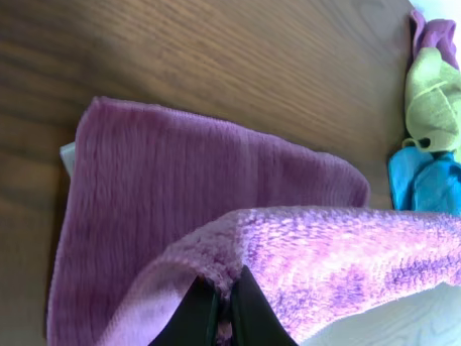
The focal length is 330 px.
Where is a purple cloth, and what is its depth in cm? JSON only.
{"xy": [434, 32], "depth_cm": 53.9}
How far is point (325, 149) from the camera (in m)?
0.32
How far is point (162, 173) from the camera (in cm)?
17.7
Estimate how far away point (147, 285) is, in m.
0.11
